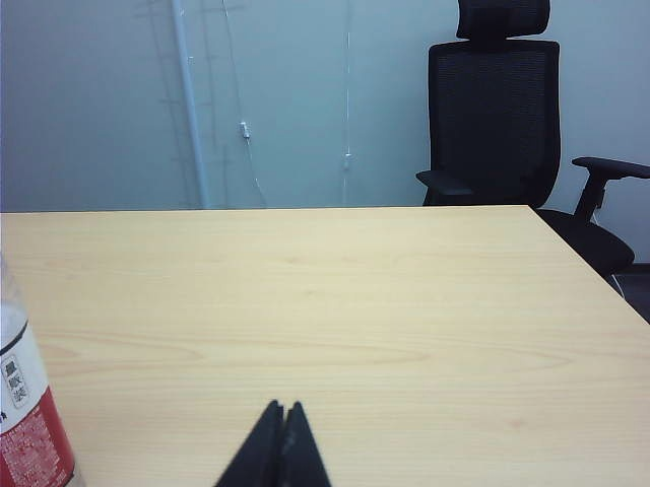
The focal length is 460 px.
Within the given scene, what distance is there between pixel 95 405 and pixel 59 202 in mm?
1977

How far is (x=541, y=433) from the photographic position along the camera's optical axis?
30.9cm

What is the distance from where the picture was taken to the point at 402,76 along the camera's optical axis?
176.0cm

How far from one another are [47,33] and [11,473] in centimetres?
202.3

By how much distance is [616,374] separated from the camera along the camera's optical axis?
1.178 ft

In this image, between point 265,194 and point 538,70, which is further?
point 265,194

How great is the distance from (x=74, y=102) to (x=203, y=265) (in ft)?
5.474

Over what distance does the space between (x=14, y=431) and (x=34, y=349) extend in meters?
0.037

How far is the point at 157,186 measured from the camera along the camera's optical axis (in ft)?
6.476

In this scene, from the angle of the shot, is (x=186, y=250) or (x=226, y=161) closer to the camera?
(x=186, y=250)

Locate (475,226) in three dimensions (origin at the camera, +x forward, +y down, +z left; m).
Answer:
(0.640, -0.021, -0.201)

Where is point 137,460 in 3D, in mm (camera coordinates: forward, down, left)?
(301, 141, 125)

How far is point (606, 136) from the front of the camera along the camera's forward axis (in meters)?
1.809

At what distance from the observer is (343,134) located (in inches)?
72.79

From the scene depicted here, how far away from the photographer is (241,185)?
6.403 ft

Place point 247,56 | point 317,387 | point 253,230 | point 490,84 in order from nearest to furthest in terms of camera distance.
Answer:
point 317,387 → point 253,230 → point 490,84 → point 247,56

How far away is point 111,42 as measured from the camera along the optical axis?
1765mm

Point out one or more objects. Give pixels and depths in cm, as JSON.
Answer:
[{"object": "bottle", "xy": [25, 415], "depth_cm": 21.1}]
